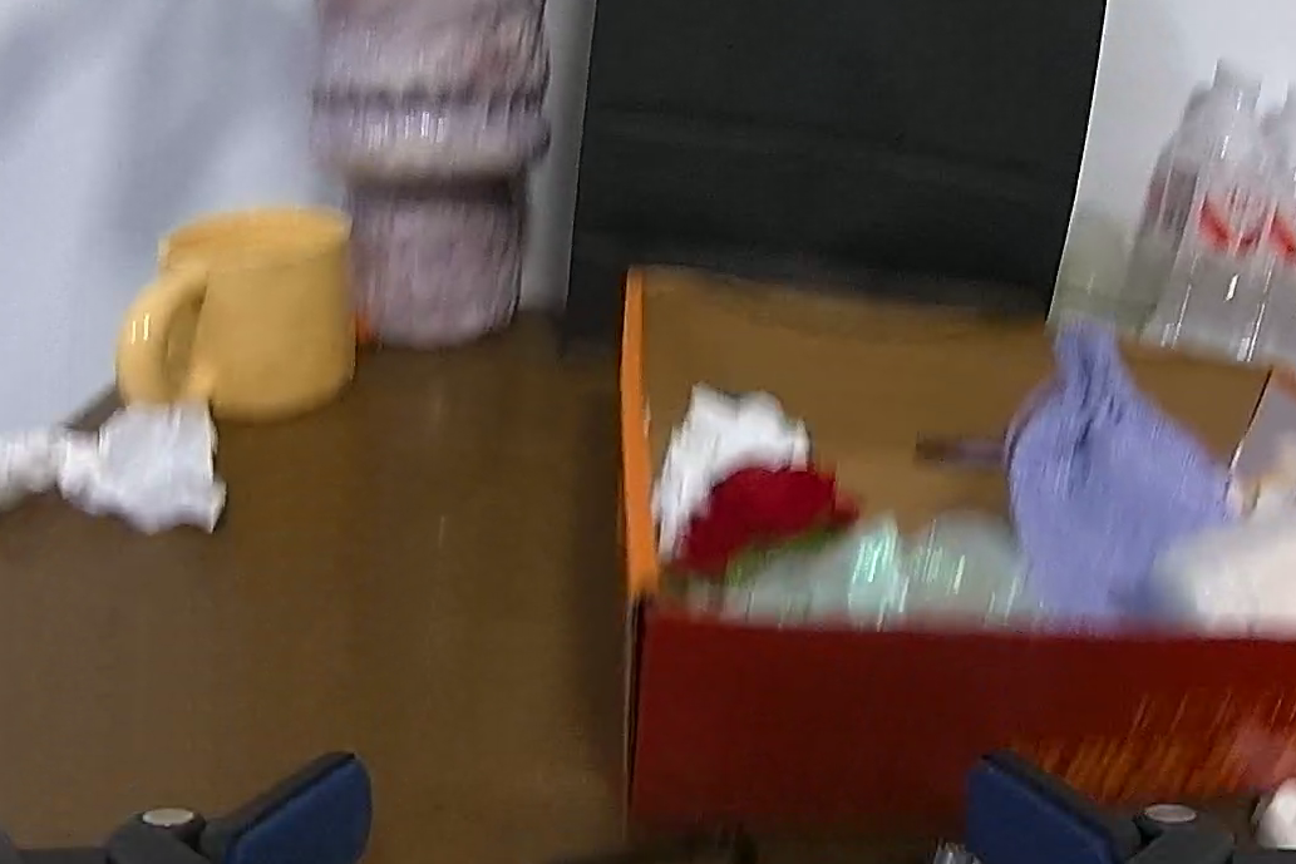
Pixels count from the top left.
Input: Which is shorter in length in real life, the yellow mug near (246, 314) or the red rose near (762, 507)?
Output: the red rose
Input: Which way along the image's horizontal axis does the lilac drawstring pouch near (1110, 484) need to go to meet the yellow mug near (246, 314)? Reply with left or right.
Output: left
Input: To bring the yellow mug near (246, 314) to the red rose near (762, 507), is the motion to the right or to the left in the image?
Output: right
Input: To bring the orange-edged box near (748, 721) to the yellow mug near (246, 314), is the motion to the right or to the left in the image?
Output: left
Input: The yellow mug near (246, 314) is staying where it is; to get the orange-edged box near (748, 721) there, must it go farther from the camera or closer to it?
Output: farther
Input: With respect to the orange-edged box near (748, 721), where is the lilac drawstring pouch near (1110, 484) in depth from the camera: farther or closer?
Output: farther
